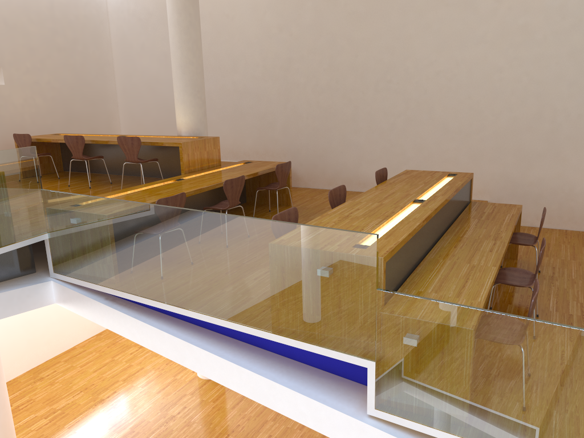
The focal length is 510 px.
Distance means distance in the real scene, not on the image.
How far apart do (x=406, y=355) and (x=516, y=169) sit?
474 cm

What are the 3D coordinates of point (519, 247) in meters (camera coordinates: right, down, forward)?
(2.67, 0.33, 5.94)

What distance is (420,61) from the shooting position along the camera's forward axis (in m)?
6.97

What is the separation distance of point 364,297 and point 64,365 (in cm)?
754

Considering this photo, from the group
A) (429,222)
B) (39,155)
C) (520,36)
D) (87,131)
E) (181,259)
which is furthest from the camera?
(87,131)

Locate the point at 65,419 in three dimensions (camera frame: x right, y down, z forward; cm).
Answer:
(-325, 288, 726)

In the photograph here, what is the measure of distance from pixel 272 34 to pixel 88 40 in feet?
11.6

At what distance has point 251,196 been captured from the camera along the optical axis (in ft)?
23.8

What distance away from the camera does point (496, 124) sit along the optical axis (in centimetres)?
669

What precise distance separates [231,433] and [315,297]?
4356 millimetres

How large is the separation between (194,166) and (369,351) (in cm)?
398

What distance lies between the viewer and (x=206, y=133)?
280 inches

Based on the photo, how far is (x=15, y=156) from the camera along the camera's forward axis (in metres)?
4.17

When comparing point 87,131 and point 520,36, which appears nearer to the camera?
point 520,36

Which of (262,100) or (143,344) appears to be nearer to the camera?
(143,344)

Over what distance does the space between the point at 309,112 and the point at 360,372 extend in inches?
208

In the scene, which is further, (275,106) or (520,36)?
(275,106)

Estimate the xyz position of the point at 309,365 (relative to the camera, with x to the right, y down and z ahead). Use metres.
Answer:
(0.12, 1.03, 3.56)

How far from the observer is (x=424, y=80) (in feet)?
23.0

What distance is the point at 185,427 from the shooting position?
6.78 meters

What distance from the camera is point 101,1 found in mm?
9222

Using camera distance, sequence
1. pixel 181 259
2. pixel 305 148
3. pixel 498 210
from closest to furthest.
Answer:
pixel 181 259, pixel 498 210, pixel 305 148

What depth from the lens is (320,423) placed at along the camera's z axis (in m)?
3.21
